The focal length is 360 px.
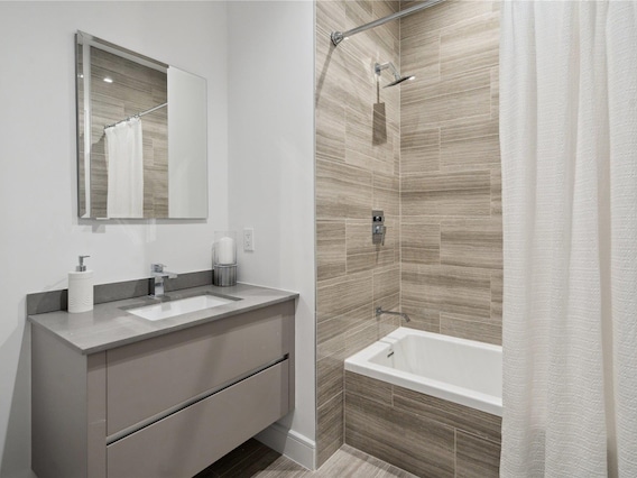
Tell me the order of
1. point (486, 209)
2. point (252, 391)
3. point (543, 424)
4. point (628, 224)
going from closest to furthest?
point (628, 224), point (543, 424), point (252, 391), point (486, 209)

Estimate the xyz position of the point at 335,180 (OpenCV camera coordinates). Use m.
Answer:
(0.09, -0.31, 1.85)

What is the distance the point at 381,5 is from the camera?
2.26 meters

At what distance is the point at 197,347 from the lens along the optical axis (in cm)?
137

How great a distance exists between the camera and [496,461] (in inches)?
57.4

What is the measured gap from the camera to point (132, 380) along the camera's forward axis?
1.19 m

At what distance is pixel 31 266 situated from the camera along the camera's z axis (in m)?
1.41

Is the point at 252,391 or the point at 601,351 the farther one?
the point at 252,391

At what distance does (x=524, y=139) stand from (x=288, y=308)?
127cm

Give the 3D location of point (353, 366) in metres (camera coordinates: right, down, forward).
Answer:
(0.19, 0.68, 1.90)

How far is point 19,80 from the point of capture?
1.37m

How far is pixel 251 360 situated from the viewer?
1591 mm

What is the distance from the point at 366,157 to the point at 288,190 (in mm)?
552

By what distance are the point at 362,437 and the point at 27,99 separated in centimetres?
215

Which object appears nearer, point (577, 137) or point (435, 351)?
point (577, 137)

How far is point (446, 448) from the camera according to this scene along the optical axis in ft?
5.21

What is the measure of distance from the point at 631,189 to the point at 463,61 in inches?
56.0

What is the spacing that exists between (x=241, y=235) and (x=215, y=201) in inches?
9.9

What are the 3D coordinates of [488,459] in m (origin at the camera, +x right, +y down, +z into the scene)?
(0.71, 0.92, 1.48)

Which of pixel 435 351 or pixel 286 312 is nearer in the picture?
pixel 286 312

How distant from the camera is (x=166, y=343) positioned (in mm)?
1281

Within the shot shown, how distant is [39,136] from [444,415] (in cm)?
206

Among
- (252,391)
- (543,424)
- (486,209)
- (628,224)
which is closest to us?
(628,224)
